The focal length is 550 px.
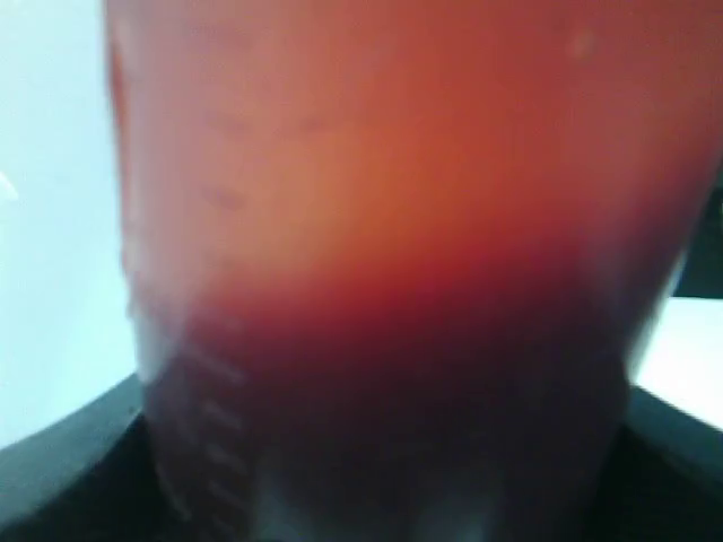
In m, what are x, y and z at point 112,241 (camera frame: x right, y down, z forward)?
(-0.257, -0.005, 0.582)

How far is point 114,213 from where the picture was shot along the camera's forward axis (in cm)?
58.1

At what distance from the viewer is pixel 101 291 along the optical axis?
0.575 m

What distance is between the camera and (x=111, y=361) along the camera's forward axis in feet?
1.951

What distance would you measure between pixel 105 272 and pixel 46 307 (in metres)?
0.072

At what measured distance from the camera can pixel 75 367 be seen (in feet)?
1.814

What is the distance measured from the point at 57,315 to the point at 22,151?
6.08 inches

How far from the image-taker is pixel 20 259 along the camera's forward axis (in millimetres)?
487

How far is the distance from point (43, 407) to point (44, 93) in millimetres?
286

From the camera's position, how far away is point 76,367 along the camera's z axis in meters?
0.554

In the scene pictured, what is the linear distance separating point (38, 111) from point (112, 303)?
8.10 inches

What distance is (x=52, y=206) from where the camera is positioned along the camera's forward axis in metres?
0.511

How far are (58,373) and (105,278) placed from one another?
101 millimetres

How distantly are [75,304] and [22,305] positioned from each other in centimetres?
5.6

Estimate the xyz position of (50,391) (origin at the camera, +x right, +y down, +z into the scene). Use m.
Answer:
(-0.291, 0.137, 0.529)

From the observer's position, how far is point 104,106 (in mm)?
551

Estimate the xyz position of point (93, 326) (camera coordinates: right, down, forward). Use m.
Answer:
(-0.270, 0.082, 0.569)

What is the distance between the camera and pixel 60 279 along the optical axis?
528 millimetres
